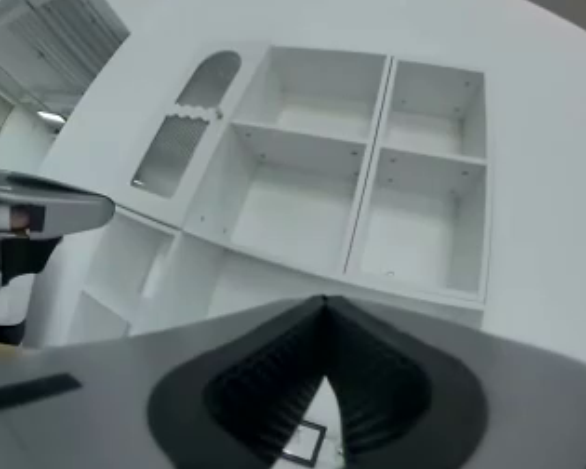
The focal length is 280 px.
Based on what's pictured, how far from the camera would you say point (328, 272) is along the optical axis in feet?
1.91

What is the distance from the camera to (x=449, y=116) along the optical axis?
2.616 ft

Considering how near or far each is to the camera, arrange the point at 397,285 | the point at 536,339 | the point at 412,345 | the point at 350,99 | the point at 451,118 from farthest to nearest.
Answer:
1. the point at 350,99
2. the point at 451,118
3. the point at 536,339
4. the point at 397,285
5. the point at 412,345

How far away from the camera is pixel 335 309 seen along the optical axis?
0.350 feet

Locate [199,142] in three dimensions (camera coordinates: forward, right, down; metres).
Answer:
(0.722, -0.259, -0.240)

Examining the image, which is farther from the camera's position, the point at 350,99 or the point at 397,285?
the point at 350,99

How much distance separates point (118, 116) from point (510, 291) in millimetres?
1739

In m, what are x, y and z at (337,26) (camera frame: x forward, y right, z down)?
(1.015, 0.184, -0.924)

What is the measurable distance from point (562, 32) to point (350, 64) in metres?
1.20

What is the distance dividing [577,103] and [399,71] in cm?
80.0

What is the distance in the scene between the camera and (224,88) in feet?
2.48

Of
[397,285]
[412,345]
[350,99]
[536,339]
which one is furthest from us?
[350,99]

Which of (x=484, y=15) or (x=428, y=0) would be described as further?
(x=428, y=0)

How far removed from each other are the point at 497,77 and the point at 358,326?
1197 millimetres

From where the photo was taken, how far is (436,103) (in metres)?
0.76

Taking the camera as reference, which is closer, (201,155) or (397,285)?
(397,285)

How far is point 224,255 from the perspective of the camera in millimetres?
914

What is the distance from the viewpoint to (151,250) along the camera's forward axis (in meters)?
0.96

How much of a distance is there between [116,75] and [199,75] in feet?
3.23

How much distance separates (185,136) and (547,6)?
516.2 centimetres

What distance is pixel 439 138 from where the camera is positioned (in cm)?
81.3

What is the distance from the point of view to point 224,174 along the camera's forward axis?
78.1 cm

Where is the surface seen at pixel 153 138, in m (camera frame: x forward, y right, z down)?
(0.778, -0.429, -0.269)
